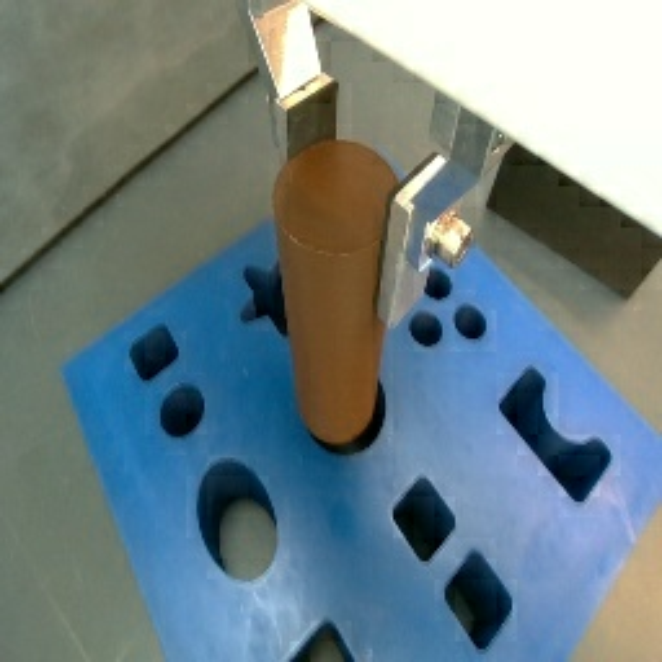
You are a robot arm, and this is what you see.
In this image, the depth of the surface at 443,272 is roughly 24.7 cm.
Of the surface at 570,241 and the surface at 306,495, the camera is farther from the surface at 570,241.
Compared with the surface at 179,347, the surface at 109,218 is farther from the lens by 10.8 cm.
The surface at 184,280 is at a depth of 24.0 cm.
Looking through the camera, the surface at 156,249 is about 31.6 cm away.
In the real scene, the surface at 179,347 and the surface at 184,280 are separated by 3.5 cm, point to point.
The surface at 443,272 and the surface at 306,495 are 13.1 cm apart.
